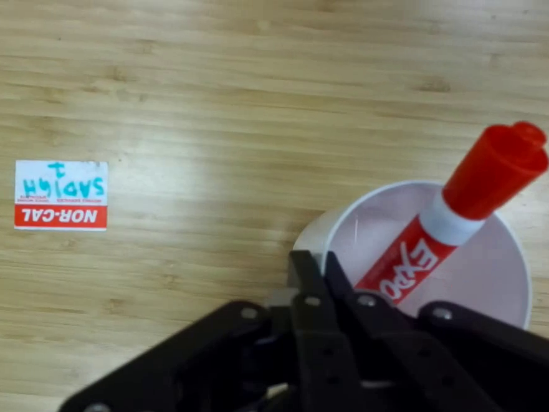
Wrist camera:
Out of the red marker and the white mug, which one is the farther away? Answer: white mug
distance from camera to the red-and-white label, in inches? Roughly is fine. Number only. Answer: 10
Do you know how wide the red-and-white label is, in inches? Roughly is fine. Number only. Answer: 2
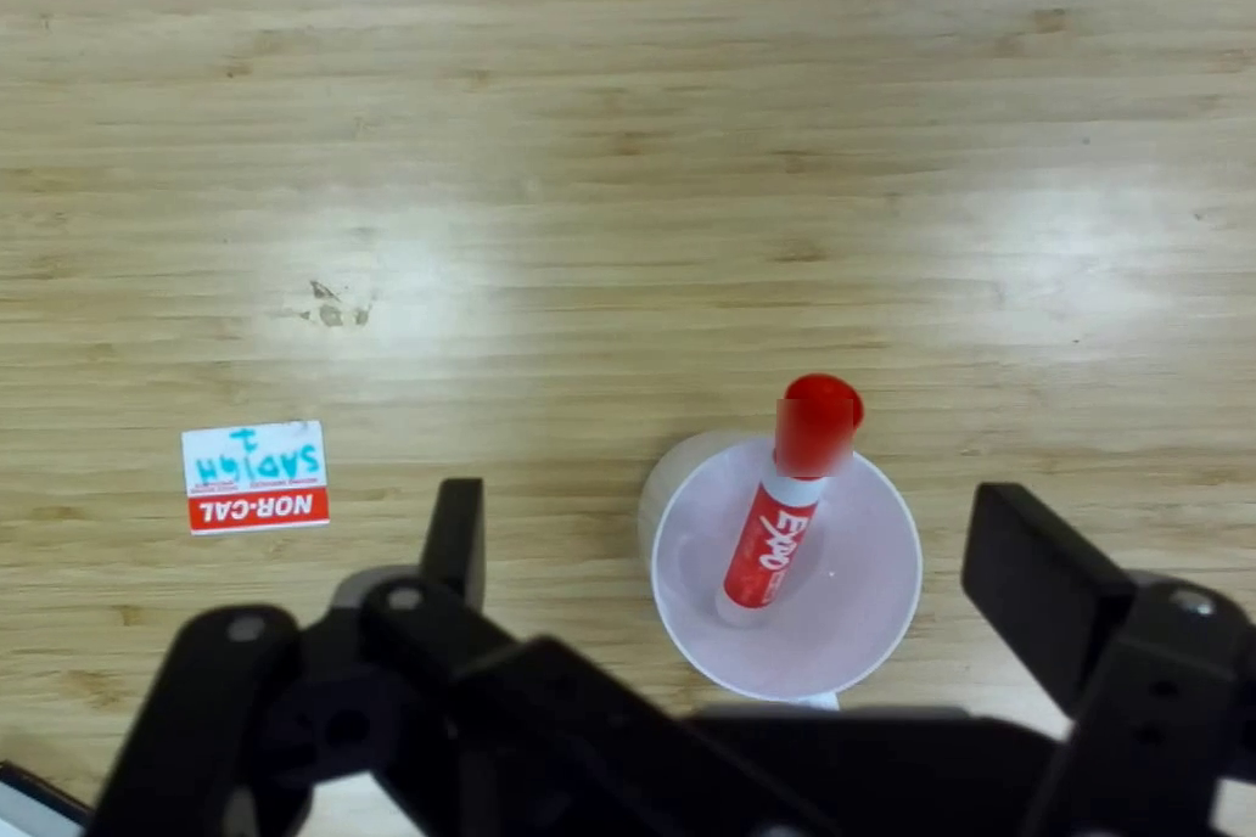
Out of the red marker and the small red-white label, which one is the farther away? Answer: small red-white label
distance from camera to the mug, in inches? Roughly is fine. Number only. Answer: 10
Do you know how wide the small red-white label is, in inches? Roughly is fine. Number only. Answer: 2
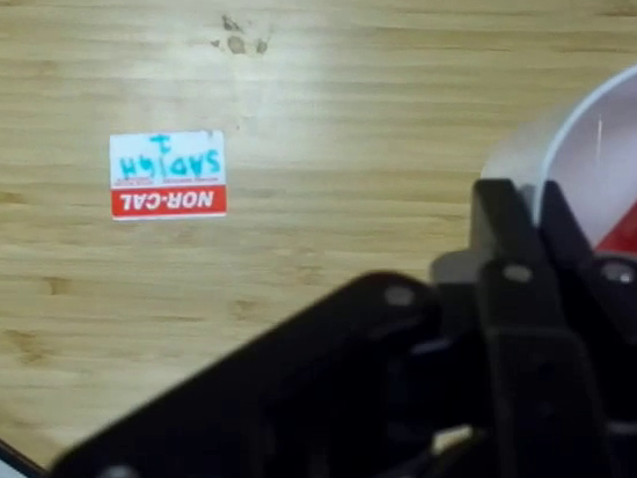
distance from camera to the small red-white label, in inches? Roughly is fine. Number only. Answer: 15
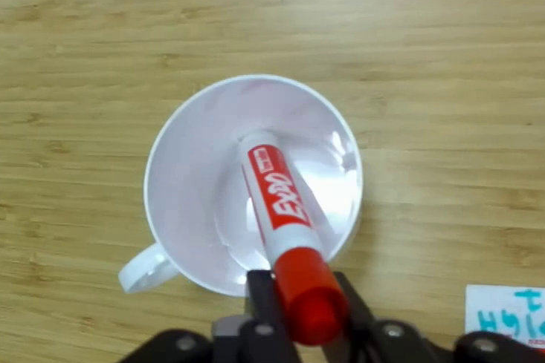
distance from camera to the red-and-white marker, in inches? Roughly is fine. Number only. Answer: 7
